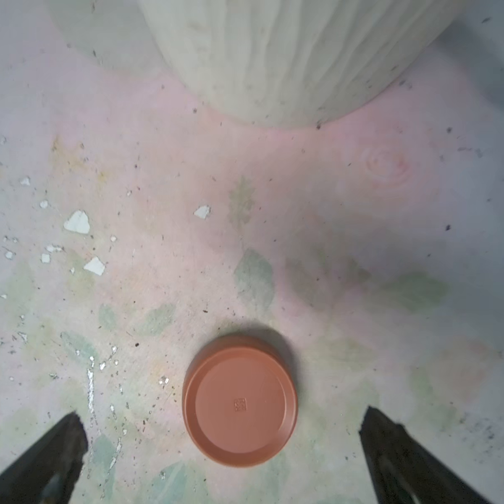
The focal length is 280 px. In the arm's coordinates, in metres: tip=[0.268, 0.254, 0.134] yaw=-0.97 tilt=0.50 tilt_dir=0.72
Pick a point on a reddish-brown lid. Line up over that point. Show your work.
Reddish-brown lid: pixel (240, 396)
Where the gripper would land: (226, 340)
Gap right in the picture ≈ 0.010 m
Gap up in the picture ≈ -0.036 m
Picture right, in the arm's axes = (cos(yaw), sin(yaw)) = (cos(-0.97), sin(-0.97)) = (0.565, -0.825)
Picture up, in the arm's axes = (-sin(yaw), cos(yaw)) = (0.825, 0.565)
Move = gap right * picture right + gap up * picture up = 0.010 * (0.565, -0.825) + (-0.036) * (0.825, 0.565) = (-0.024, -0.029) m
Target = tip + move = (0.268, 0.254) + (-0.024, -0.029) = (0.244, 0.225) m
Distance to move = sqrt((-0.024)^2 + (-0.029)^2) = 0.038 m
Lined up before moving (within 0.02 m)? 0.038 >= 0.02, so no
